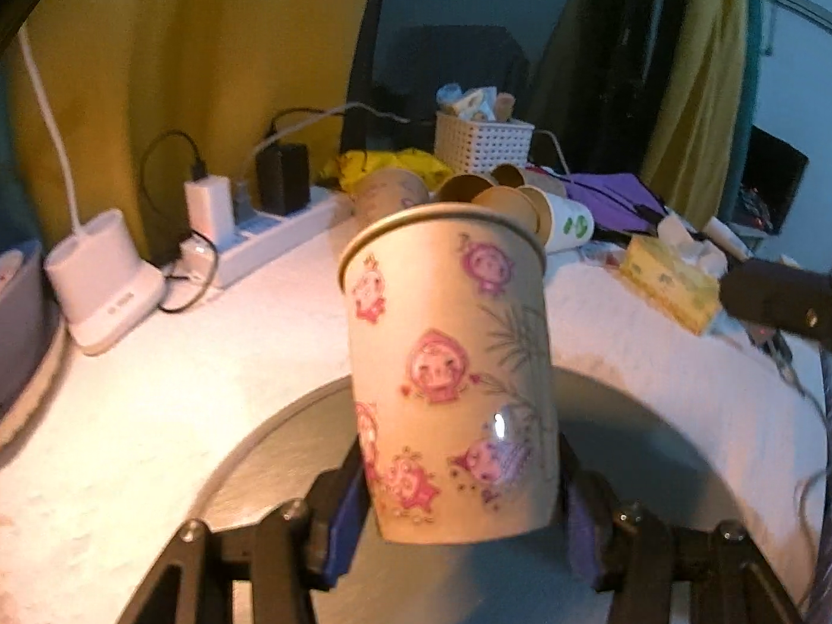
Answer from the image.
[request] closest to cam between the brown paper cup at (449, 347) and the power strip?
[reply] The brown paper cup.
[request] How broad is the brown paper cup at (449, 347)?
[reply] 5.3 centimetres.
